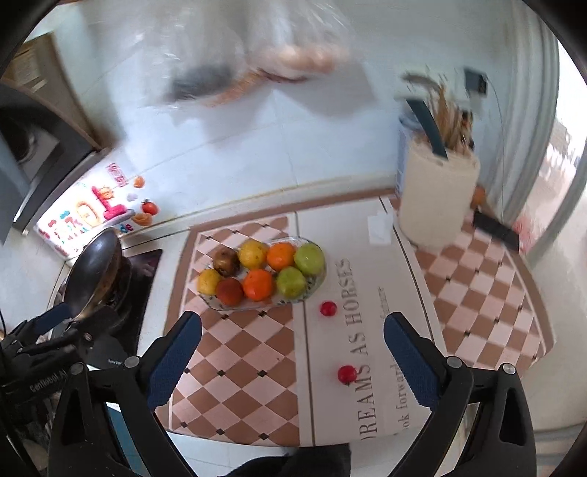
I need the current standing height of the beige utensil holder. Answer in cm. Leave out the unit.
20.2
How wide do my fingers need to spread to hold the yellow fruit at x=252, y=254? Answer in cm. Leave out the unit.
5.7
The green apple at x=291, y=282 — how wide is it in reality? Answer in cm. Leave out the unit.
5.2
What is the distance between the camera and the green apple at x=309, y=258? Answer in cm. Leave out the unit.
41.3
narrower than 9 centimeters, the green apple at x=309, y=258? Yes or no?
Yes
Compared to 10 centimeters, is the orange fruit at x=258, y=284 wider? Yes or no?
No
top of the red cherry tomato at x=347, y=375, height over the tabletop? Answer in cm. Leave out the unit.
2.5
